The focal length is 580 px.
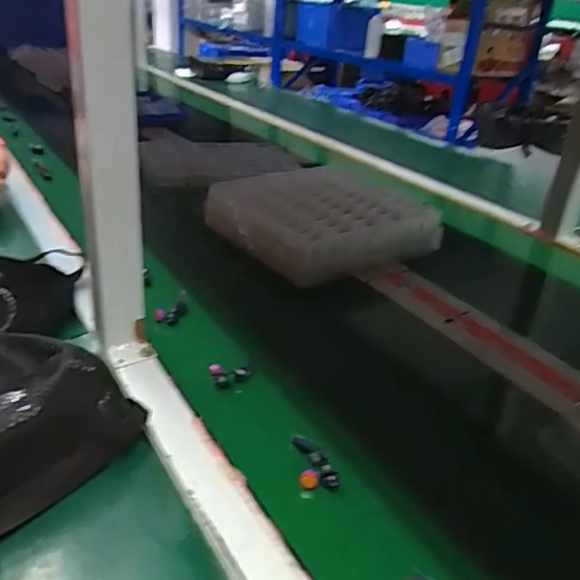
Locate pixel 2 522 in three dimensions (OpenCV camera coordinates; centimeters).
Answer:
(-19.2, 15.6, 38.8)

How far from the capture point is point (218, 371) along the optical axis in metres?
0.547

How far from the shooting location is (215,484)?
1.422ft

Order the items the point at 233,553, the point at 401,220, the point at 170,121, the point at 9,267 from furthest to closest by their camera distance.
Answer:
1. the point at 170,121
2. the point at 401,220
3. the point at 9,267
4. the point at 233,553

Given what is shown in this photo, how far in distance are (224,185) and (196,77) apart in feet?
5.129

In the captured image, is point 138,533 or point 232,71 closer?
point 138,533

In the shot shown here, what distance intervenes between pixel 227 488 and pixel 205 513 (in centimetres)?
2.8

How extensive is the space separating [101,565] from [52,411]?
111 millimetres

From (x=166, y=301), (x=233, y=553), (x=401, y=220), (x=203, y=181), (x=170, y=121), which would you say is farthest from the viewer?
(x=170, y=121)

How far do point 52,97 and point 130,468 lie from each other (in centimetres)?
174.3

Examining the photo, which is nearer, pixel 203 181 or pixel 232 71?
pixel 203 181

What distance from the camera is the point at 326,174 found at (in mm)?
923

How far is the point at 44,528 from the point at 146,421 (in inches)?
4.39

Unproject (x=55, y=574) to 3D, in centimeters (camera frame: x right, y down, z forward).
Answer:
(-14.5, 17.6, 35.9)

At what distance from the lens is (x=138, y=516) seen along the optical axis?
1.340 feet

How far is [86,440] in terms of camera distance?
1.394 ft

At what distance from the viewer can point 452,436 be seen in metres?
0.844

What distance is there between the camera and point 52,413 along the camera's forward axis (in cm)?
41.4

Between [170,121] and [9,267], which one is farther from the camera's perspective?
[170,121]

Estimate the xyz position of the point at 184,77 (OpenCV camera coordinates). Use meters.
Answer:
(-0.422, -0.852, 2.320)

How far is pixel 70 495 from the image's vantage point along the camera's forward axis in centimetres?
41.4

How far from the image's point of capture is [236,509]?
41.5 centimetres

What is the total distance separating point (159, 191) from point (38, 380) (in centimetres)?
68.5
